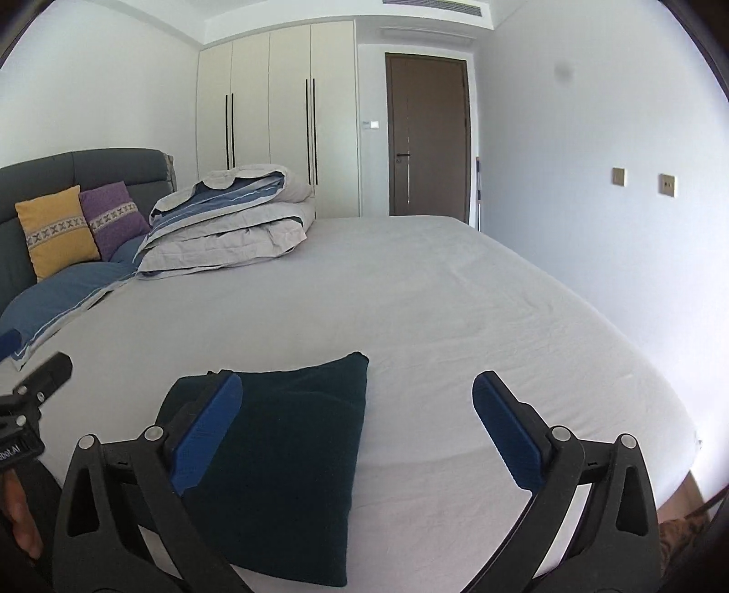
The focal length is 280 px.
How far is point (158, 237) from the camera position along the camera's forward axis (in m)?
0.864

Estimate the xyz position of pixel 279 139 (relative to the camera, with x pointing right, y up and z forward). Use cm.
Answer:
(-83.4, 168.6, 249.2)

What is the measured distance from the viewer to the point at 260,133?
245.4cm

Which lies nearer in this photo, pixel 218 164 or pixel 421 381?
pixel 421 381

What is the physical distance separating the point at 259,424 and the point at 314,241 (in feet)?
3.337

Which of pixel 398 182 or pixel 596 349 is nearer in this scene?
pixel 596 349

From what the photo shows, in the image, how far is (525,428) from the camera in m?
0.077

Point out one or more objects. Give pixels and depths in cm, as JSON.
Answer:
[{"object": "folded garment", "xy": [291, 457], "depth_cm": 29.0}]

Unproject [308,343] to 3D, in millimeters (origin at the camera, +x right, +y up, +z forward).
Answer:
(-103, -78, 551)

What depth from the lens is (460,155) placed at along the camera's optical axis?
8.661 feet

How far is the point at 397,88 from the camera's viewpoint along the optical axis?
2.346 meters

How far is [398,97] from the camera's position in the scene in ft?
7.870

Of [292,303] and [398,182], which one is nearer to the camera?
[292,303]

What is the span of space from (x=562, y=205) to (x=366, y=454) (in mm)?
2004

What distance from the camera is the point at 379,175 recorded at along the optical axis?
2.783 meters

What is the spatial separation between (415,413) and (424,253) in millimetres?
758

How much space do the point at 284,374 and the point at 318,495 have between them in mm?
232

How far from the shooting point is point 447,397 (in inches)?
15.95
